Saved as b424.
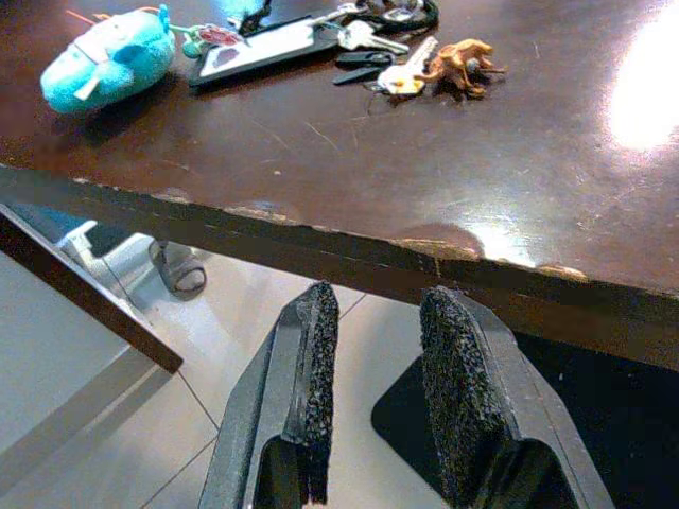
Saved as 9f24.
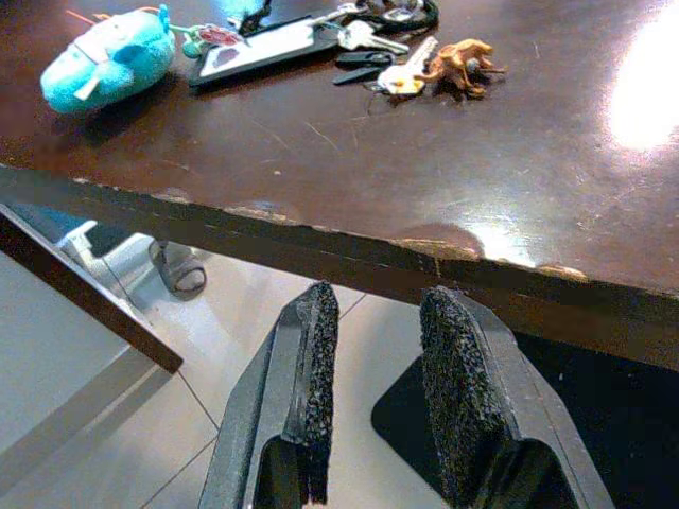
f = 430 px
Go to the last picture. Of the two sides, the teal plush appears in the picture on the left.
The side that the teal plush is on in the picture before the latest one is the left.
